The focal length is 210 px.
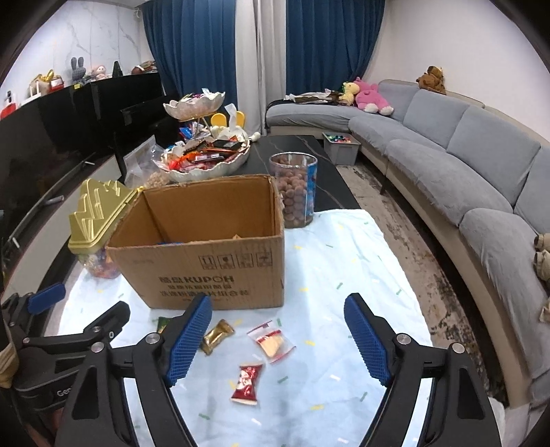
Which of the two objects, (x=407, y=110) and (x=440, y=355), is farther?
(x=407, y=110)

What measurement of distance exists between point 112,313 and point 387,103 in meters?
2.483

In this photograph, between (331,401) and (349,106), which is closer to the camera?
(331,401)

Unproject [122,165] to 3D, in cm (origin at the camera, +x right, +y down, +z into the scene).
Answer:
(-132.3, -60.6, 136.2)

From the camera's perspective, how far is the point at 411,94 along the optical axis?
1.432m

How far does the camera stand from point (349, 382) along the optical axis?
0.725ft

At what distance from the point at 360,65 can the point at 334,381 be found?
299.6 centimetres

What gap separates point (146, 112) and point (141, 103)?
121mm

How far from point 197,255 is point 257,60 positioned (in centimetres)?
256.2

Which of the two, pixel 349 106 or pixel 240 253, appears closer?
pixel 240 253

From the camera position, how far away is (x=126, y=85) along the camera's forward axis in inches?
50.12

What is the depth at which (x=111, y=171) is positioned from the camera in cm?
122.8

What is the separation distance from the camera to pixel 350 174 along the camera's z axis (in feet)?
5.070

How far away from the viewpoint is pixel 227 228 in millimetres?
380

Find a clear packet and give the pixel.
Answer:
(272,340)

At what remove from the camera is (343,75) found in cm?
196.5

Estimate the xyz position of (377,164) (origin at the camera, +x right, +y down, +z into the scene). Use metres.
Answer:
(0.696, -0.511, 1.317)

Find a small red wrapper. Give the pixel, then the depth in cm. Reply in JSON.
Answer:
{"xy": [246, 383], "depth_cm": 21.4}

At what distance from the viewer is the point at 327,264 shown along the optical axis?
14.87 inches
